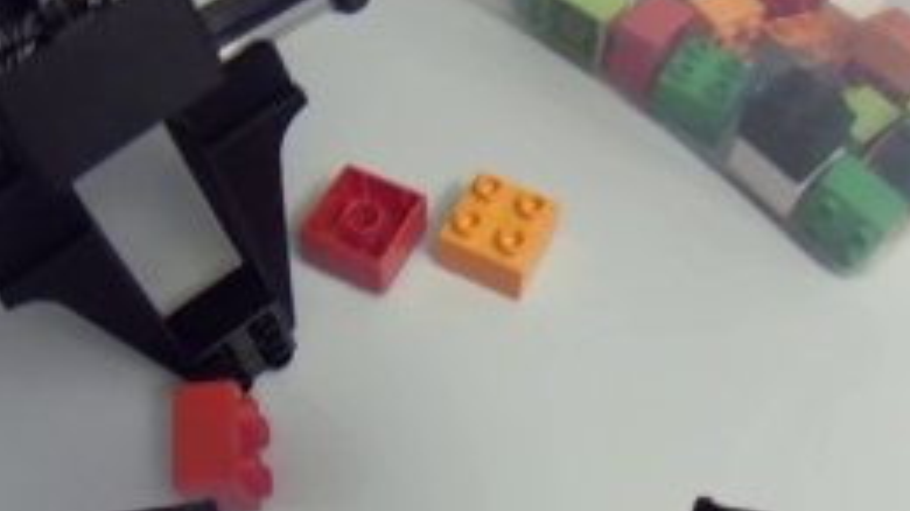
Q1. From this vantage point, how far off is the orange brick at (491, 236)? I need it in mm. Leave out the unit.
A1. 261

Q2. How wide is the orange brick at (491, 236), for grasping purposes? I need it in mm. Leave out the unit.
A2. 33

